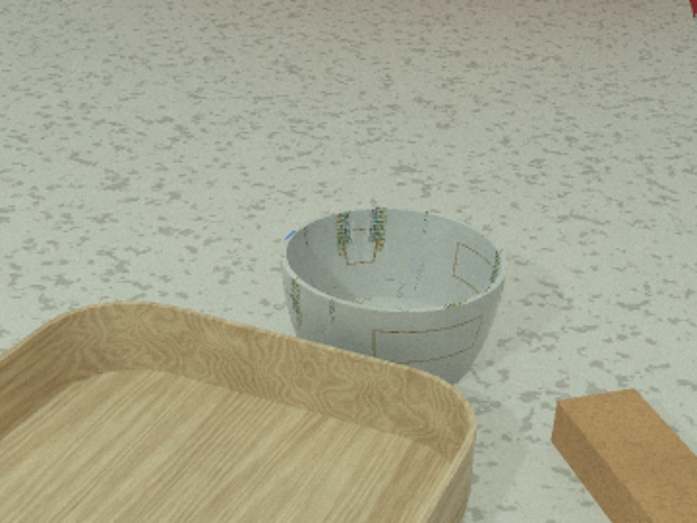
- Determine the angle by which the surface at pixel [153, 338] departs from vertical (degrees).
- 0°.
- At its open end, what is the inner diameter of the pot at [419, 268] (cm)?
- 10.9 centimeters.
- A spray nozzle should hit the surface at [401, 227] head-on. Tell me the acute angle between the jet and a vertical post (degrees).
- 85°.
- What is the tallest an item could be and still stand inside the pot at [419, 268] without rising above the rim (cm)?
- 5.0 centimeters.
